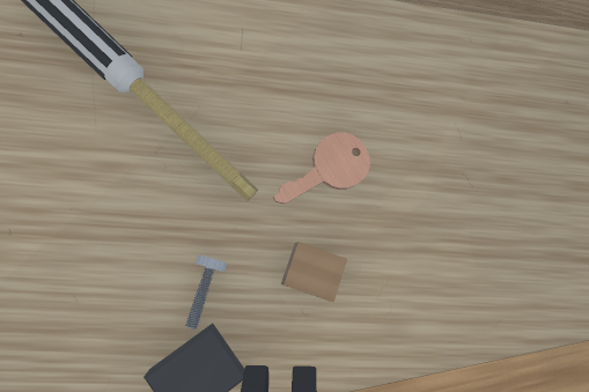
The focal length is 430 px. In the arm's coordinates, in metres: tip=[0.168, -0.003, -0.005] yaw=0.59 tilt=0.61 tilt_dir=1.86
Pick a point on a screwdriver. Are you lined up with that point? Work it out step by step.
Screwdriver: at (128, 79)
Where the gripper would land if lowered straight down: (269, 354)
Error right in the image: about -0.059 m
Error up in the image: about 0.109 m
Image right, in the arm's axes = (cos(yaw), sin(yaw)) = (cos(0.59), sin(0.59)) = (0.831, 0.556)
Image up, in the arm's axes = (-sin(yaw), cos(yaw)) = (-0.556, 0.831)
Move = error right * image right + error up * image up = -0.059 * (0.831, 0.556) + 0.109 * (-0.556, 0.831) = (-0.110, 0.058) m
Target = tip + move = (0.168, -0.003) + (-0.110, 0.058) = (0.058, 0.055) m
Distance to move = sqrt((-0.110)^2 + 0.058^2) = 0.124 m
Lined up (within 0.02 m)? 0.124 >= 0.02, so no
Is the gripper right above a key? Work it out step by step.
Key: at (331, 166)
Where the gripper would land if lowered straight down: (269, 354)
Error right in the image: about 0.025 m
Error up in the image: about 0.079 m
Image right, in the arm's axes = (cos(yaw), sin(yaw)) = (cos(0.59), sin(0.59)) = (0.831, 0.556)
Image up, in the arm's axes = (-sin(yaw), cos(yaw)) = (-0.556, 0.831)
Move = error right * image right + error up * image up = 0.025 * (0.831, 0.556) + 0.079 * (-0.556, 0.831) = (-0.023, 0.080) m
Target = tip + move = (0.168, -0.003) + (-0.023, 0.080) = (0.145, 0.077) m
Distance to move = sqrt((-0.023)^2 + 0.080^2) = 0.083 m
Lined up (within 0.02 m)? 0.083 >= 0.02, so no
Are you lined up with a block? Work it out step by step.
Block: at (196, 374)
Where the gripper would land if lowered straight down: (269, 354)
Error right in the image: about -0.029 m
Error up in the image: about -0.004 m
Image right, in the arm's axes = (cos(yaw), sin(yaw)) = (cos(0.59), sin(0.59)) = (0.831, 0.556)
Image up, in the arm's axes = (-sin(yaw), cos(yaw)) = (-0.556, 0.831)
Move = error right * image right + error up * image up = -0.029 * (0.831, 0.556) + (-0.004) * (-0.556, 0.831) = (-0.022, -0.019) m
Target = tip + move = (0.168, -0.003) + (-0.022, -0.019) = (0.146, -0.022) m
Distance to move = sqrt((-0.022)^2 + (-0.019)^2) = 0.029 m
Lined up (within 0.02 m)? 0.029 >= 0.02, so no
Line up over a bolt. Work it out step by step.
Bolt: at (203, 288)
Where the gripper would land if lowered straight down: (269, 354)
Error right in the image: about -0.028 m
Error up in the image: about 0.027 m
Image right, in the arm's axes = (cos(yaw), sin(yaw)) = (cos(0.59), sin(0.59)) = (0.831, 0.556)
Image up, in the arm's axes = (-sin(yaw), cos(yaw)) = (-0.556, 0.831)
Move = error right * image right + error up * image up = -0.028 * (0.831, 0.556) + 0.027 * (-0.556, 0.831) = (-0.038, 0.007) m
Target = tip + move = (0.168, -0.003) + (-0.038, 0.007) = (0.130, 0.004) m
Distance to move = sqrt((-0.038)^2 + 0.007^2) = 0.039 m
Lined up before the move (within 0.02 m)? 0.039 >= 0.02, so no
